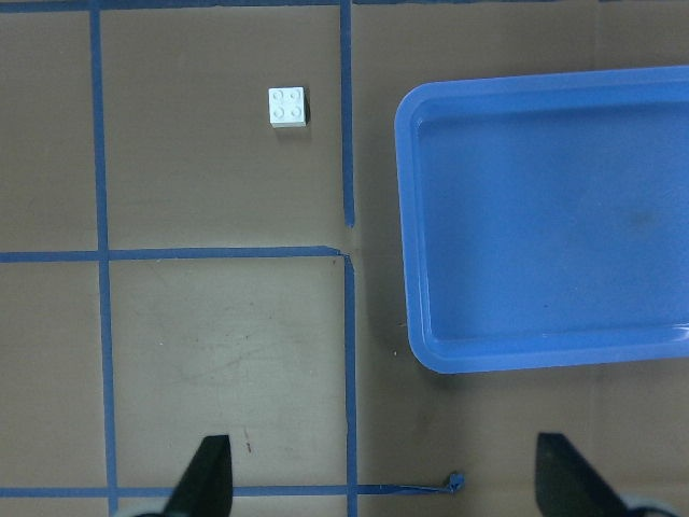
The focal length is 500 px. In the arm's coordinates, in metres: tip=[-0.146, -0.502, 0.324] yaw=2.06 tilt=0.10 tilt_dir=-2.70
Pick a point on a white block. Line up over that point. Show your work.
White block: pixel (285, 101)
Going straight down, the gripper lands at: (361, 314)
Gap right in the picture ≈ -0.066 m
Gap up in the picture ≈ 0.203 m
Picture right, in the arm's axes = (cos(yaw), sin(yaw)) = (cos(2.06), sin(2.06)) = (-0.470, 0.883)
Picture up, in the arm's axes = (-sin(yaw), cos(yaw)) = (-0.883, -0.470)
Move = gap right · picture right + gap up · picture up = -0.066 · (-0.470, 0.883) + 0.203 · (-0.883, -0.470) = (-0.148, -0.154) m
New position = tip + move = (-0.146, -0.502) + (-0.148, -0.154) = (-0.294, -0.656) m
Distance to move = √((-0.148)² + (-0.154)²) = 0.214 m
Lined up to begin with (within 0.02 m)? 0.214 ≥ 0.02, so no
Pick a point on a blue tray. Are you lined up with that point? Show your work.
Blue tray: pixel (544, 183)
Going straight down, the gripper lands at: (361, 314)
Gap right in the picture ≈ 0.180 m
Gap up in the picture ≈ 0.125 m
Picture right, in the arm's axes = (cos(yaw), sin(yaw)) = (cos(2.06), sin(2.06)) = (-0.470, 0.883)
Picture up, in the arm's axes = (-sin(yaw), cos(yaw)) = (-0.883, -0.470)
Move = gap right · picture right + gap up · picture up = 0.180 · (-0.470, 0.883) + 0.125 · (-0.883, -0.470) = (-0.195, 0.100) m
New position = tip + move = (-0.146, -0.502) + (-0.195, 0.100) = (-0.341, -0.402) m
Distance to move = √((-0.195)² + 0.100²) = 0.219 m
Lined up (within 0.02 m)? 0.219 ≥ 0.02, so no
